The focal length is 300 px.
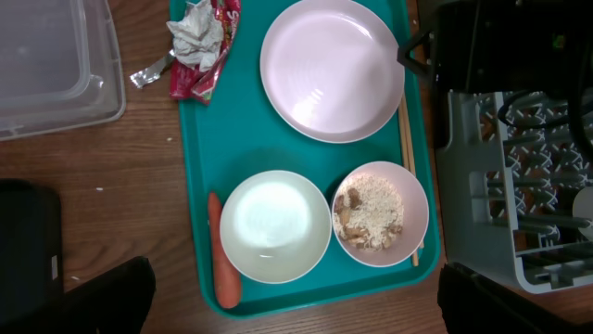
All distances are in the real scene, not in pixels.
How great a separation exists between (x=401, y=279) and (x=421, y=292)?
0.045 m

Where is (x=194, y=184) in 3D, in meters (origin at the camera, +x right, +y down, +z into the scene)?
(-0.118, 0.018, 0.343)

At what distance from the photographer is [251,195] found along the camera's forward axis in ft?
1.127

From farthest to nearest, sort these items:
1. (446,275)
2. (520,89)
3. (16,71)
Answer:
1. (16,71)
2. (520,89)
3. (446,275)

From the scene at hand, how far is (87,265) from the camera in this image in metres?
0.330

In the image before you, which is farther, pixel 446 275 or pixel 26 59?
pixel 26 59

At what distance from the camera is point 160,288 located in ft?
1.120

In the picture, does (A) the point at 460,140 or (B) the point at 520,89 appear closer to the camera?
(B) the point at 520,89

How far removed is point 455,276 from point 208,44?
0.335 m

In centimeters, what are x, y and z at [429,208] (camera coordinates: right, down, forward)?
(17.3, 5.3, 39.3)

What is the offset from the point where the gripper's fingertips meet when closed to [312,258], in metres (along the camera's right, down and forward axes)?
(0.018, 0.065, 0.235)

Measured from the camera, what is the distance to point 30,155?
1.070 feet

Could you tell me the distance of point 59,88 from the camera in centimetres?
33.0

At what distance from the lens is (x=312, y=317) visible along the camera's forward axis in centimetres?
37.1

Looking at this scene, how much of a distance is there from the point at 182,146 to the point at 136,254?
0.134 metres

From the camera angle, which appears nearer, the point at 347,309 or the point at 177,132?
the point at 177,132

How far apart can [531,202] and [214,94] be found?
45.5cm

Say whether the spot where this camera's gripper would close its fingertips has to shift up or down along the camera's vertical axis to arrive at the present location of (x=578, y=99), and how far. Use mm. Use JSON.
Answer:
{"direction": "up", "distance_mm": 76}

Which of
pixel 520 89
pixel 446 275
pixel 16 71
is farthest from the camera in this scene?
pixel 16 71

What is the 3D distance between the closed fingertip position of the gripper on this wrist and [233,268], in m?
0.260

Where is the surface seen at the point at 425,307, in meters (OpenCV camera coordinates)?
(0.171, 0.186, 0.400)

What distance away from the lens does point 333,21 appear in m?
0.393

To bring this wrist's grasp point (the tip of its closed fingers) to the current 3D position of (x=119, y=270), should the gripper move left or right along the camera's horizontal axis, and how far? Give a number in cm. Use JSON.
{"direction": "left", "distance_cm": 4.7}

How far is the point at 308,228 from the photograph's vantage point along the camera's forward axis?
35.7cm

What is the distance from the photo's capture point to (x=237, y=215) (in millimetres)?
343

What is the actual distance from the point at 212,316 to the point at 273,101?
0.864 feet

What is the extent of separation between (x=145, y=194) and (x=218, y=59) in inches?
6.89
